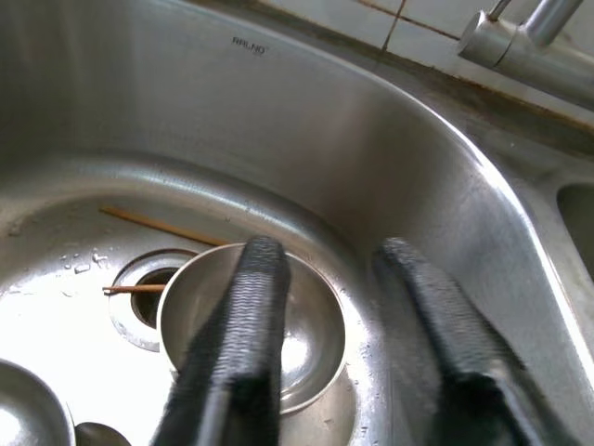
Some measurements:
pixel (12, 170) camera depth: 35.6 cm
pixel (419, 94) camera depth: 31.6 cm
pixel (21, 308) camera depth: 31.3 cm
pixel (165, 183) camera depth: 41.7 cm
